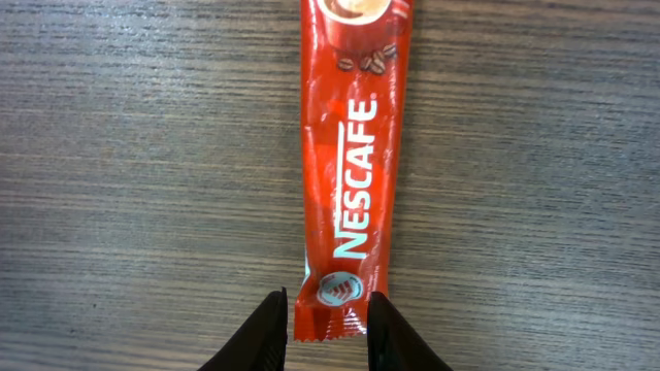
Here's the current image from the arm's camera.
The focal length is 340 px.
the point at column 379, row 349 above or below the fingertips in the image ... Below
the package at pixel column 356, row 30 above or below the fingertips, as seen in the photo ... Above
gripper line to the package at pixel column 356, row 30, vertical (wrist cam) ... Up: 7 cm
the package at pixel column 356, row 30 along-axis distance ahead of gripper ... 2 cm
